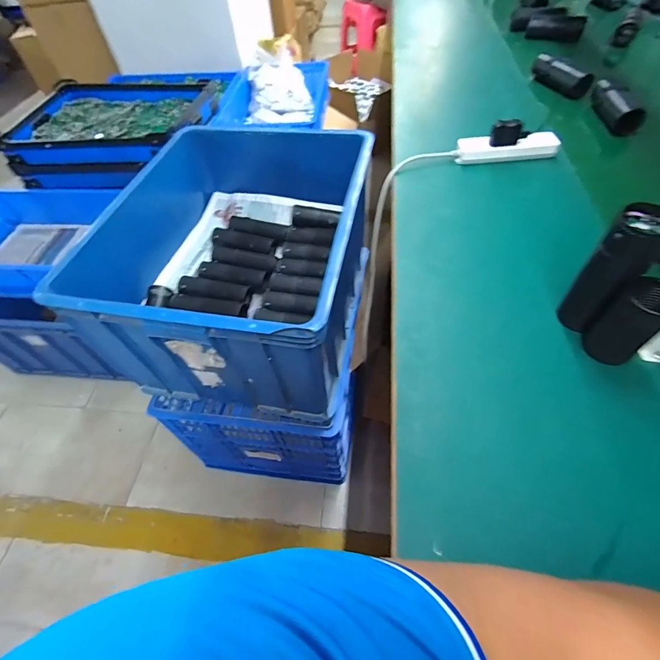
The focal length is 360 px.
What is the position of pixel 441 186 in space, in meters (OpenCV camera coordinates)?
(0.218, -0.280, 0.705)

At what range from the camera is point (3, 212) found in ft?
4.23

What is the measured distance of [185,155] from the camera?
0.90m

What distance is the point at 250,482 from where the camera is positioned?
110.5 centimetres

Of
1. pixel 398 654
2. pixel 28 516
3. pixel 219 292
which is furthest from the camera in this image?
pixel 28 516

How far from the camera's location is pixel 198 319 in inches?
20.10

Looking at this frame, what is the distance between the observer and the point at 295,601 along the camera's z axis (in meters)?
0.14

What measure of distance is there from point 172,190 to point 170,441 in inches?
30.91

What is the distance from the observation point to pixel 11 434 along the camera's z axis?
1243 millimetres

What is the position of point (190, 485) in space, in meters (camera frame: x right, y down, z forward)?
(-0.437, 0.487, 1.125)

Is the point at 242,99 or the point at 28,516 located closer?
the point at 28,516

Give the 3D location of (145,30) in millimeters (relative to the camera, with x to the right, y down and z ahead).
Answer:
(-846, -1376, 1653)

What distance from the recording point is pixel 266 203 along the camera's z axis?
98.9cm

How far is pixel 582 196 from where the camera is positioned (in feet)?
2.10

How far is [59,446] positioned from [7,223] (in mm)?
832

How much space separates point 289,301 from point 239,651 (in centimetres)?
68.1

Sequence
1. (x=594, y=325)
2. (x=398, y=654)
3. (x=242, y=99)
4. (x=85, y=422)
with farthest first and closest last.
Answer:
(x=242, y=99)
(x=85, y=422)
(x=594, y=325)
(x=398, y=654)

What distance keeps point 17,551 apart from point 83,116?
145.4cm

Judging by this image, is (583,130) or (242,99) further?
(242,99)

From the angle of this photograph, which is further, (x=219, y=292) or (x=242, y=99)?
(x=242, y=99)

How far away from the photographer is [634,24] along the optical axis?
99.9 centimetres

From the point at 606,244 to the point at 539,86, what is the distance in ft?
2.67

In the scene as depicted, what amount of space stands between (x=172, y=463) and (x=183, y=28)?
188.3 cm
